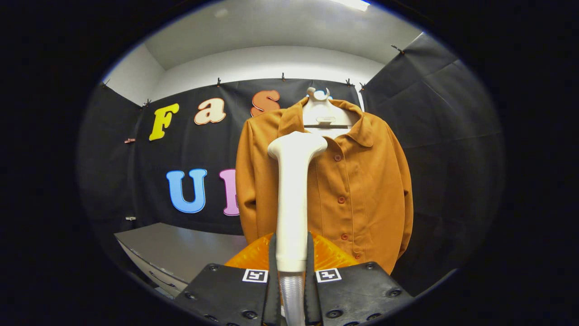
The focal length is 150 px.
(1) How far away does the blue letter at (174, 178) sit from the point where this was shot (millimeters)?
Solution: Roughly 703 mm.
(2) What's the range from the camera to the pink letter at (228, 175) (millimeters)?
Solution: It's roughly 789 mm from the lens.
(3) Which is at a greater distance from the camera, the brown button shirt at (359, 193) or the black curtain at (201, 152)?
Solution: The farther one is the black curtain.
